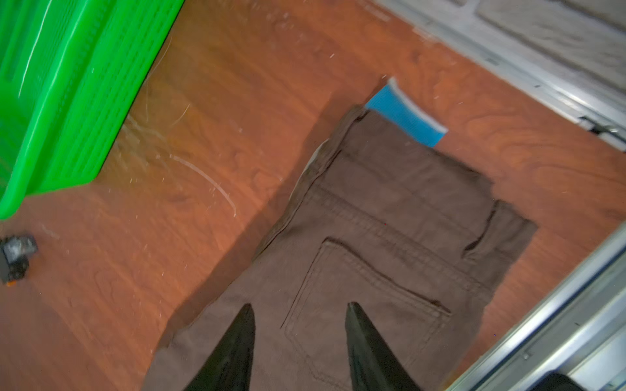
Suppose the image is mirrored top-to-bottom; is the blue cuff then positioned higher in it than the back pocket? No.
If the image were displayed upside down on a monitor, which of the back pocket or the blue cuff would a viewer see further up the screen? The back pocket.
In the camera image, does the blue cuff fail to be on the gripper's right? No.
